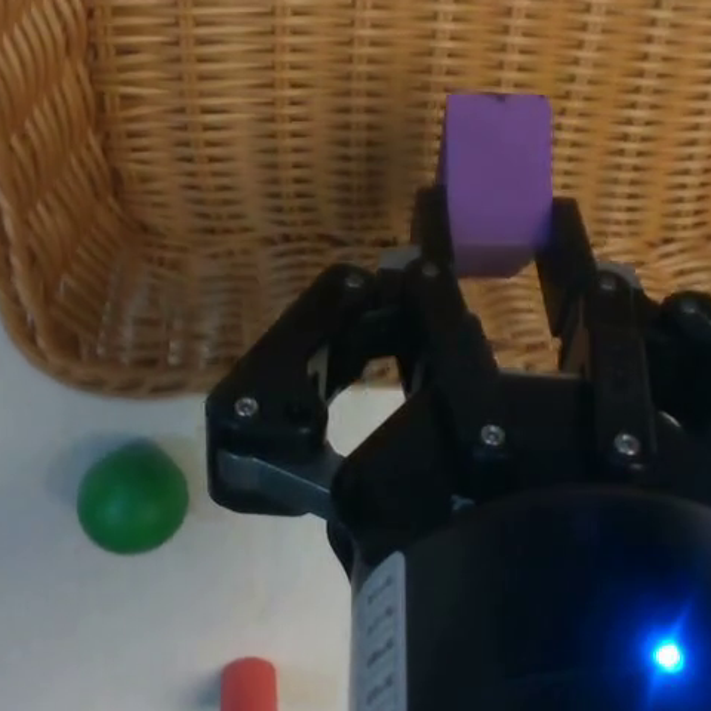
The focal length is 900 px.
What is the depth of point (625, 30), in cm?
30.1
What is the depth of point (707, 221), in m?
0.34
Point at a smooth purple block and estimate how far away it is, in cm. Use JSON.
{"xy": [493, 181], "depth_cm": 21.1}
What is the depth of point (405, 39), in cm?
29.2
